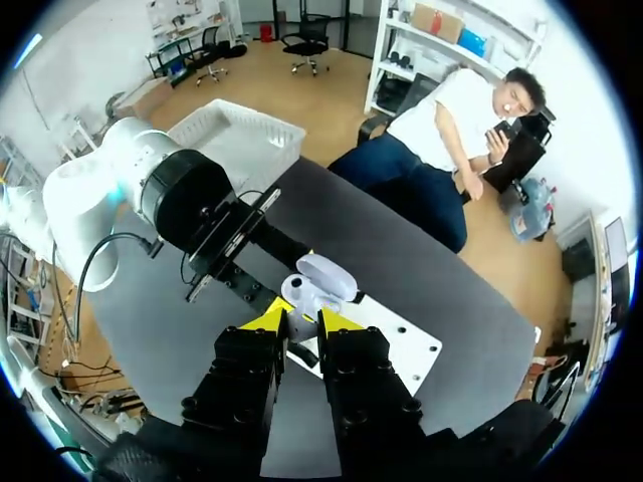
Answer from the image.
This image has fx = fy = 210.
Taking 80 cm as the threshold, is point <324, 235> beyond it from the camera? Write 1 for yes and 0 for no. 0
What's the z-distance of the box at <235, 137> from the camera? Approximately 52.1 cm.
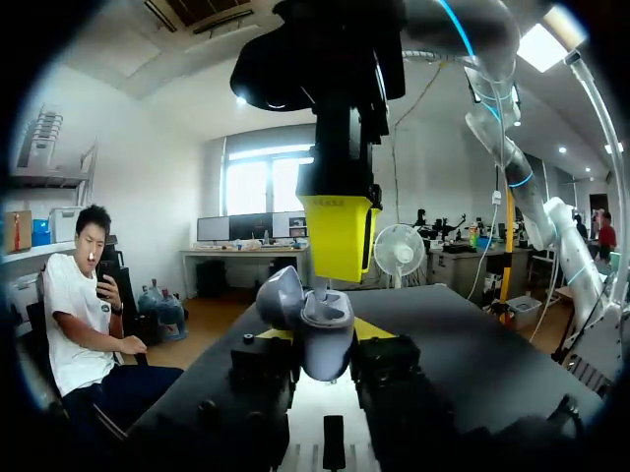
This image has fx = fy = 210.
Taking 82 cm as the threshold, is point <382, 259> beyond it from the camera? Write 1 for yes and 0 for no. 1
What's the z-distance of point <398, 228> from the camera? Approximately 124.3 cm.
